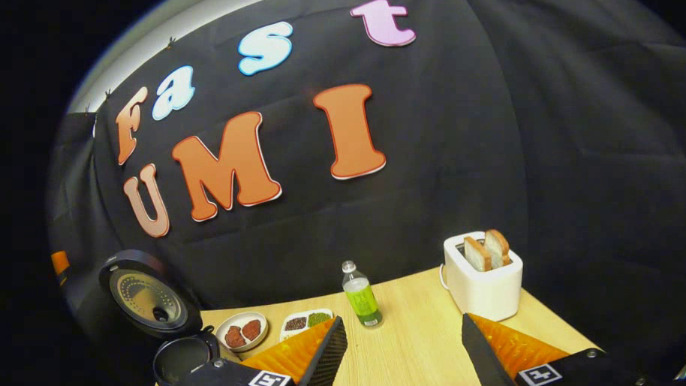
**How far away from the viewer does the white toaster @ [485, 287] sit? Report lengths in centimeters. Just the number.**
32.5

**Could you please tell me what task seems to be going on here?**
The gripper seems to be getting ready to handle food or kitchen items on the table.

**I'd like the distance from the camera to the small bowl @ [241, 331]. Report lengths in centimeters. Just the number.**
59.0

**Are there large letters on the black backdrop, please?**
Yes, there are large colourful letters on the black backdrop.

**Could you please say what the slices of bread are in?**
The slices of bread are in the white toaster.

